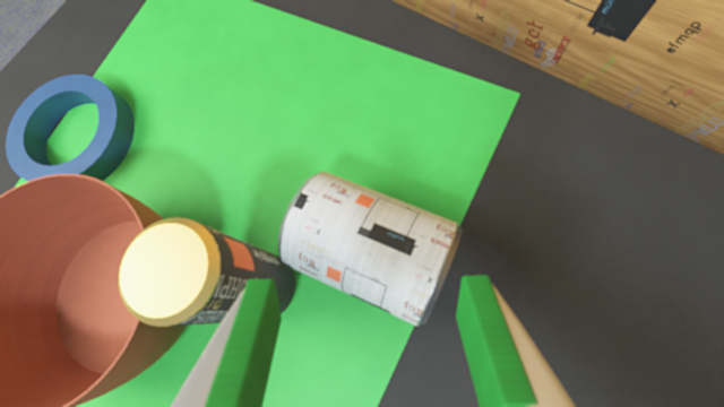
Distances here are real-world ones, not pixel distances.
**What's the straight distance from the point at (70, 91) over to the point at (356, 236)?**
32.6 centimetres

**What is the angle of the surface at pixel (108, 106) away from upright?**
90 degrees

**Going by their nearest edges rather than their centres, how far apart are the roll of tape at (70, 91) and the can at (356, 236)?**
20.0 centimetres

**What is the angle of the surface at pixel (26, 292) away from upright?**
15 degrees

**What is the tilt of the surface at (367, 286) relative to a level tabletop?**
49 degrees

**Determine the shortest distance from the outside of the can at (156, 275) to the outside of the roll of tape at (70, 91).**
16.2 centimetres

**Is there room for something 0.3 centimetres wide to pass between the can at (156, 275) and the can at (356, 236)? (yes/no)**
Yes

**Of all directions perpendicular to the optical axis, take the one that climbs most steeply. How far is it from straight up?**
73 degrees

